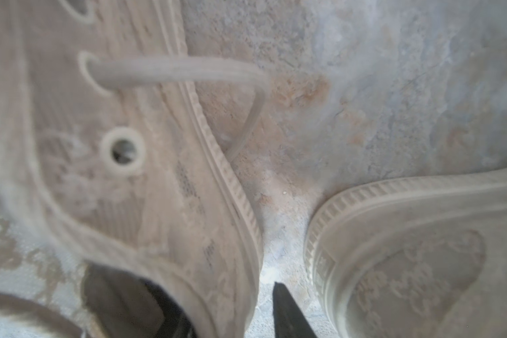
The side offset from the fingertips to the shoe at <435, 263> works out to 7 centimetres right.
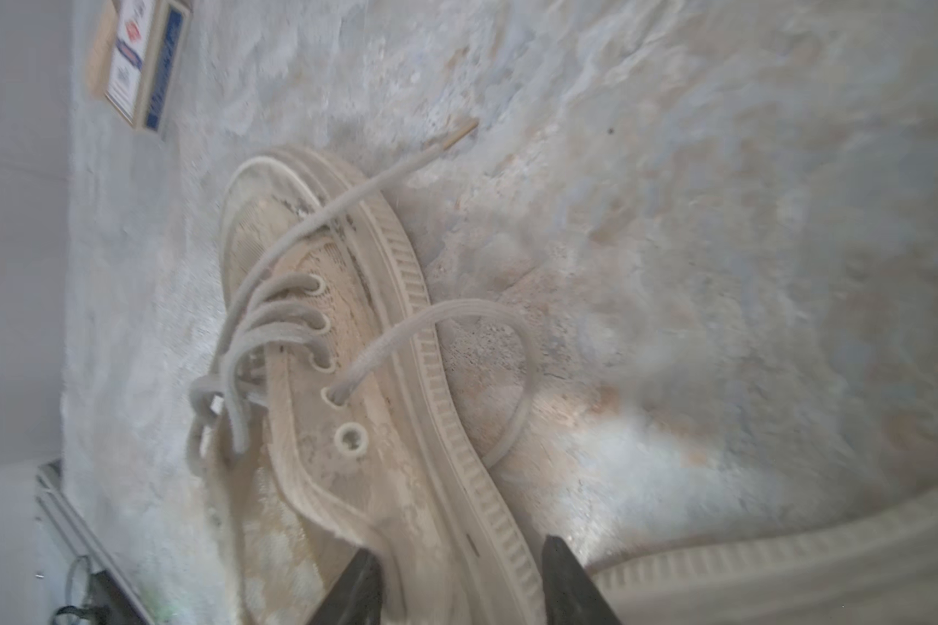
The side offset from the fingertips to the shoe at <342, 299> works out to 5 centimetres left.
